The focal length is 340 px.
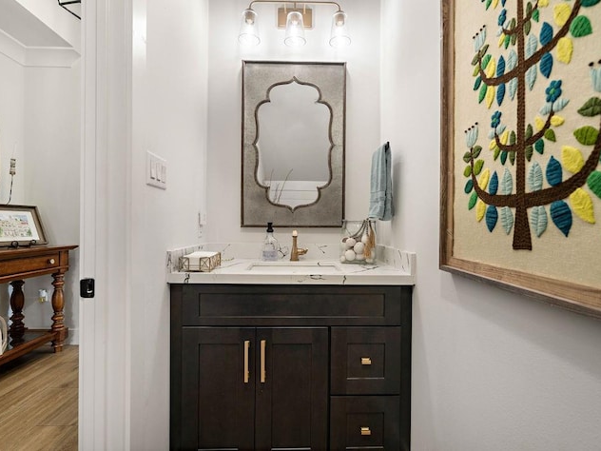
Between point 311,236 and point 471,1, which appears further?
point 311,236

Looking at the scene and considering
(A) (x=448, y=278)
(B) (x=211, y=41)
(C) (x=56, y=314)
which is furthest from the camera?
(C) (x=56, y=314)

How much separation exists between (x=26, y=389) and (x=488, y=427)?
2552 mm

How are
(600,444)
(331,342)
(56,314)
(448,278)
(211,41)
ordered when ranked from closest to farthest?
(600,444) < (448,278) < (331,342) < (211,41) < (56,314)

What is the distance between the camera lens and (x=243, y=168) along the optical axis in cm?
214

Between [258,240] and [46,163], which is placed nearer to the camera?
[258,240]

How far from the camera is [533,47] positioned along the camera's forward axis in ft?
2.34

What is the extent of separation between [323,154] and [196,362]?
4.58ft

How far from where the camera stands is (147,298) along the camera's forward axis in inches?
49.3

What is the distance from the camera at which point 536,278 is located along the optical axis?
692 millimetres

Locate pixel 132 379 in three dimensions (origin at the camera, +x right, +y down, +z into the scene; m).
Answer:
(-0.56, 0.52, 1.13)

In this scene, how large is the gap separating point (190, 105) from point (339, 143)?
3.00ft

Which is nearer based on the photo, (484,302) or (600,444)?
(600,444)

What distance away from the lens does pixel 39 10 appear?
8.12ft

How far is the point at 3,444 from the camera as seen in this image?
1.58m

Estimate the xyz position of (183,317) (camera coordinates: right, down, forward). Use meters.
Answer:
(-0.53, 0.41, 1.50)

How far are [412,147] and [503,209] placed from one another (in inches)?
30.7

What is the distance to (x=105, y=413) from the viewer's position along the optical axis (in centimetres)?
108

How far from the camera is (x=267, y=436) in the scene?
149 centimetres

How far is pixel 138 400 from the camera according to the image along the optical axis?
3.84 ft

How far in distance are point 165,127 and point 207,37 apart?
102cm

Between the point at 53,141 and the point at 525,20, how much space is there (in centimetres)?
339

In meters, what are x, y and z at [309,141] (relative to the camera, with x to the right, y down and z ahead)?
(0.06, -0.54, 2.15)
